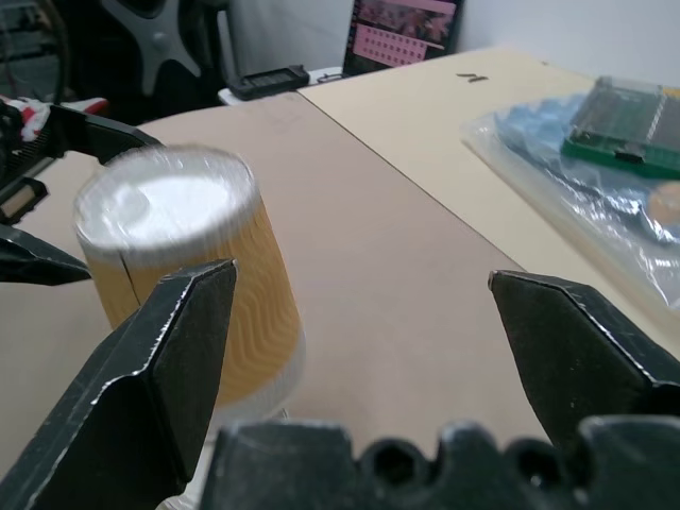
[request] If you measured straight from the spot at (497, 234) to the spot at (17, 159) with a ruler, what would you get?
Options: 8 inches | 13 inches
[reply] 13 inches
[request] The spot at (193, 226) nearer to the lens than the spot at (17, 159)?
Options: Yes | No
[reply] Yes
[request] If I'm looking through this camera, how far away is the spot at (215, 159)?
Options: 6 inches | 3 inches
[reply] 6 inches
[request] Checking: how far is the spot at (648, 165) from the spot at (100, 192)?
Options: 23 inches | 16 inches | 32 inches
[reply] 16 inches
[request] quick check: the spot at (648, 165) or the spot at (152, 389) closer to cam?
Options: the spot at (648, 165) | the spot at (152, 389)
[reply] the spot at (152, 389)
